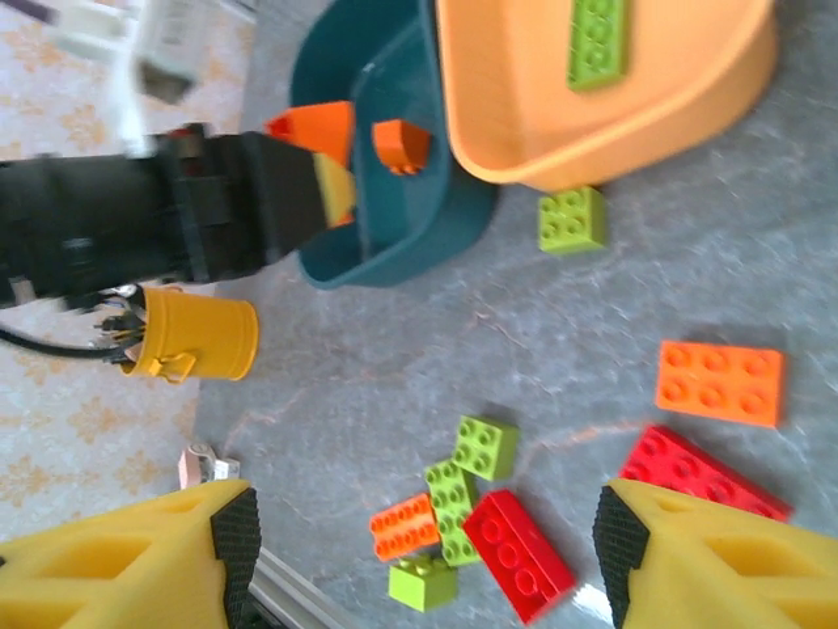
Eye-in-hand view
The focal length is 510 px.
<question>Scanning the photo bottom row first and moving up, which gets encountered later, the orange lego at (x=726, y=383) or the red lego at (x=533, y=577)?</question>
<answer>The orange lego</answer>
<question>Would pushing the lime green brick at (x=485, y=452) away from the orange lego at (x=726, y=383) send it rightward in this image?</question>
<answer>No</answer>
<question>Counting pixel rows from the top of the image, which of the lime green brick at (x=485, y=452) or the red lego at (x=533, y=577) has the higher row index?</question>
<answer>The red lego</answer>
